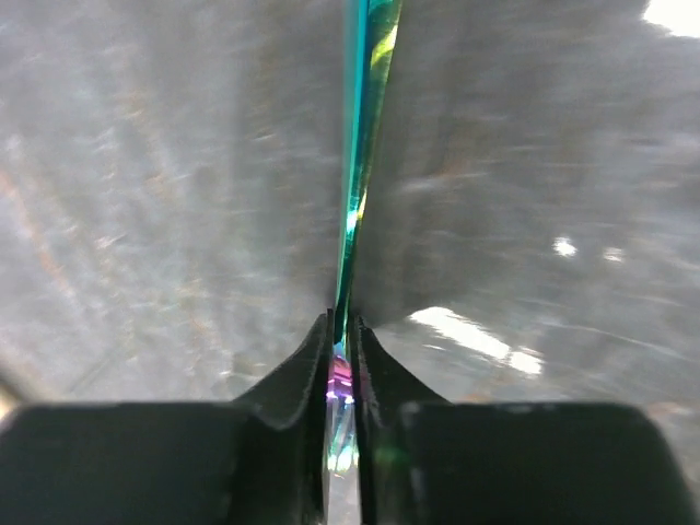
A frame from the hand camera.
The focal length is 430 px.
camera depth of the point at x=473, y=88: 9 centimeters
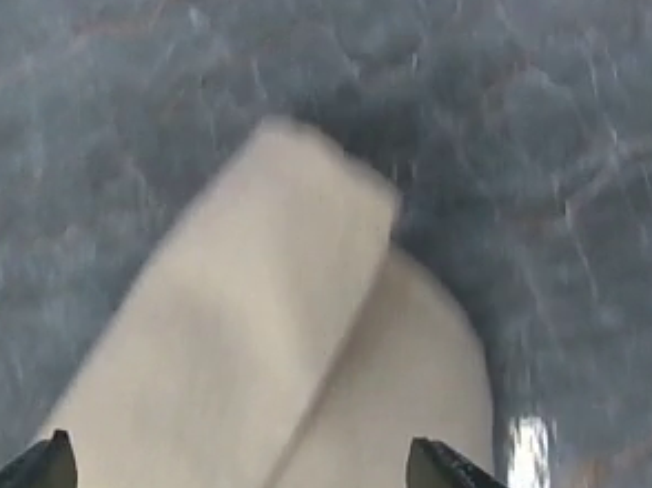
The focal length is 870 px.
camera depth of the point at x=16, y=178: 26 centimeters
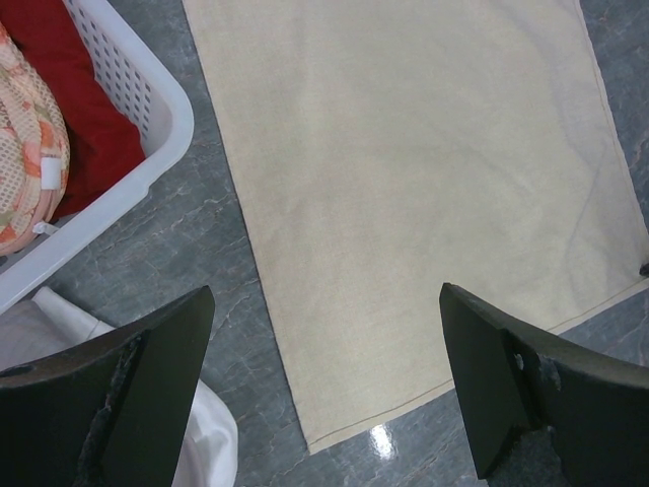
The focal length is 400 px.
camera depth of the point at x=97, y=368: 8 centimeters
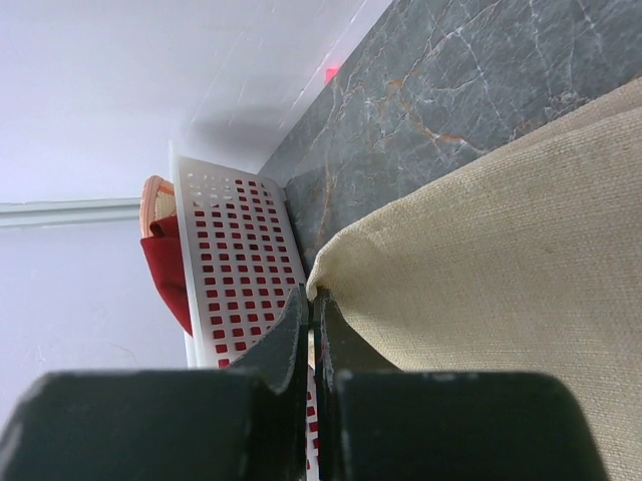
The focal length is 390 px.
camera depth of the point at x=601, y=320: 11 centimeters
